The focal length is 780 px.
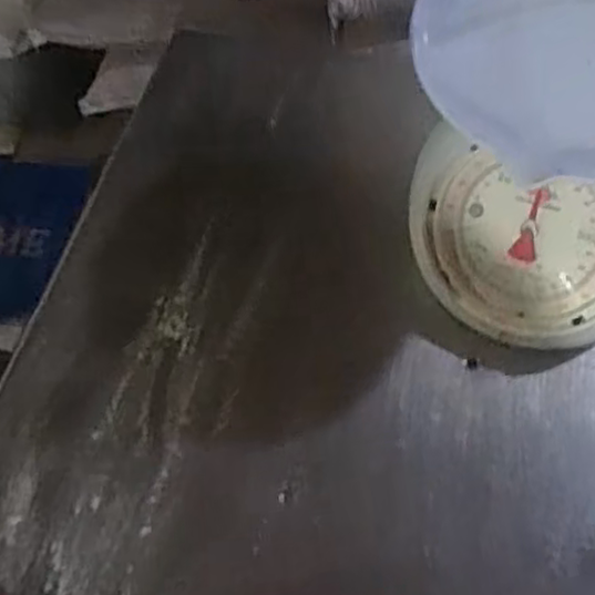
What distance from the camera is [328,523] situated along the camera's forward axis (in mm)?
471

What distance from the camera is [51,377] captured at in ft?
1.791

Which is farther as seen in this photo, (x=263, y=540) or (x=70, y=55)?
(x=70, y=55)

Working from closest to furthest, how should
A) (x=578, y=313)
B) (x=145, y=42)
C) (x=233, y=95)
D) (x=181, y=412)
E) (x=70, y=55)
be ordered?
(x=578, y=313)
(x=181, y=412)
(x=233, y=95)
(x=145, y=42)
(x=70, y=55)

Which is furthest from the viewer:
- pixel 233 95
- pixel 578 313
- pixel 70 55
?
pixel 70 55

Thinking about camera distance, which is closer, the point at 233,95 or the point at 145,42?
the point at 233,95

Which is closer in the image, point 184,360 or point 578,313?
point 578,313

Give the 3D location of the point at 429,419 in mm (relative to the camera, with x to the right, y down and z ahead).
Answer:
(84, 78, 491)

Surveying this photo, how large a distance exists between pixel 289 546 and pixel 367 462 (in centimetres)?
6.8

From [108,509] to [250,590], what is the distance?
0.344 feet

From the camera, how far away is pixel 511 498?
0.464 meters

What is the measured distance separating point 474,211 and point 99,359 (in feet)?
0.896

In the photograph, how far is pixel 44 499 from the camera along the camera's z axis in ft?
1.662

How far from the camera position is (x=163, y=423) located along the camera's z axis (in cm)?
51.4

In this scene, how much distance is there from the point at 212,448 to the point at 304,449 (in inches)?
2.36

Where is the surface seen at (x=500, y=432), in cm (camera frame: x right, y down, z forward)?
(12.8, 8.5, 48.2)

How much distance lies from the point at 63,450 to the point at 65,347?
7.5cm

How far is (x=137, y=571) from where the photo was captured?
476mm

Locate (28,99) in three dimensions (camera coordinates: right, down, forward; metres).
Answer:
(-0.555, -0.413, 1.655)

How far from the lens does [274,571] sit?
46.3 centimetres

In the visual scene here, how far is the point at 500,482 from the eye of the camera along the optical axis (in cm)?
46.9

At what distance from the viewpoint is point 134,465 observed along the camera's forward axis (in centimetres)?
50.8

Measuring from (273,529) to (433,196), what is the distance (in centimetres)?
22.7
